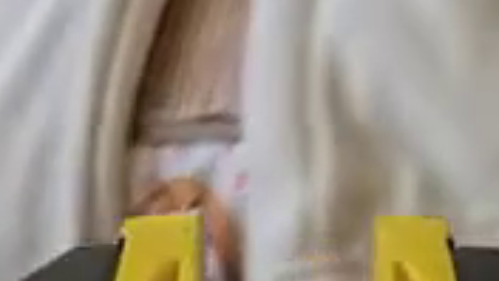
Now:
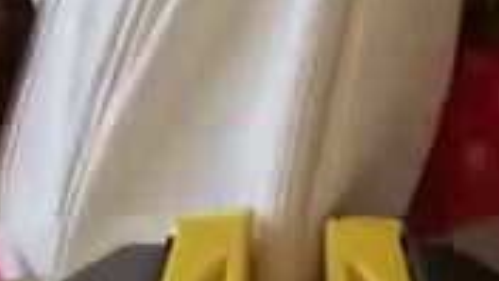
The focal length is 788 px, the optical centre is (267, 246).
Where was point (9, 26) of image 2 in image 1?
out of view
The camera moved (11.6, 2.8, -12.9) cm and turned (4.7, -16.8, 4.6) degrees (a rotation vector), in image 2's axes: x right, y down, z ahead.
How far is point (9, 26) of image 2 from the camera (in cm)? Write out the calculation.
In image 1: out of view, so can't triangulate
Depth ≈ 86.3 cm
